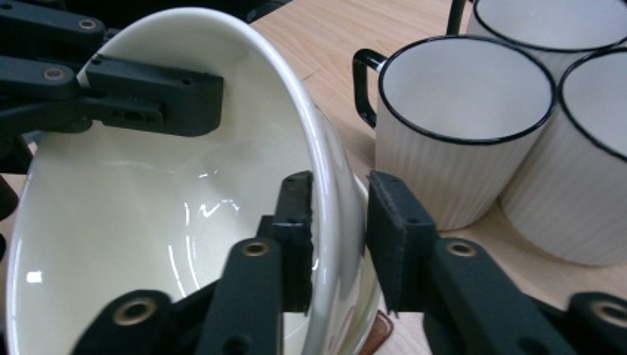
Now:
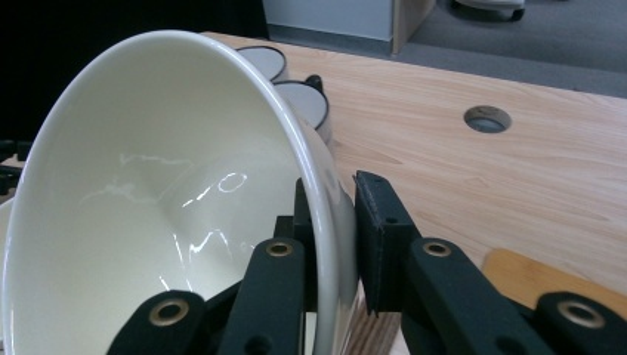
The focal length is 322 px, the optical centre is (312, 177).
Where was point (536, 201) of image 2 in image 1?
out of view
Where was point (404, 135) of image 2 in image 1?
out of view
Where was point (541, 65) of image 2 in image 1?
out of view
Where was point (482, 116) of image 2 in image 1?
out of view
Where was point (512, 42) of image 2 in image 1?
out of view
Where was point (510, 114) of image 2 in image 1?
out of view
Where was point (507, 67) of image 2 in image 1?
out of view
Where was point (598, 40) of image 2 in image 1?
out of view
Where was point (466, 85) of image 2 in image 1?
out of view
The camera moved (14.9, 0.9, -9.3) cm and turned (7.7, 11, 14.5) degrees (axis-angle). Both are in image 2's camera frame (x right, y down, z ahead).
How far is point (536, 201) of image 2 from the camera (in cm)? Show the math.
In image 1: out of view, so can't triangulate
Depth ≈ 28.5 cm
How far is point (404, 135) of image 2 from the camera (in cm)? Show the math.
In image 1: out of view, so can't triangulate
Depth ≈ 36.5 cm
